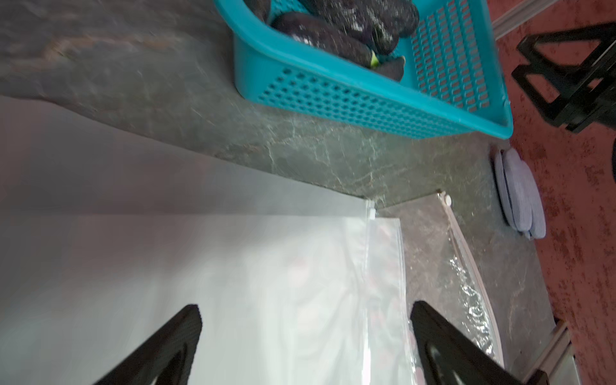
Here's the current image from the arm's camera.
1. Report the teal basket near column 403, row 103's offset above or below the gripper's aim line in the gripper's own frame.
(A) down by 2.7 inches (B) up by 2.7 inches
B
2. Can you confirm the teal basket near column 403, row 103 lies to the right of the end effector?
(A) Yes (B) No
A
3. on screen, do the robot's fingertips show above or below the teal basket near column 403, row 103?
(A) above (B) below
B
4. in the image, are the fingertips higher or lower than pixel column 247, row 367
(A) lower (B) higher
B
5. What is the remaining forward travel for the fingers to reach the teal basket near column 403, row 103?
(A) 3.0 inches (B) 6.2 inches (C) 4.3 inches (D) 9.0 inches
C
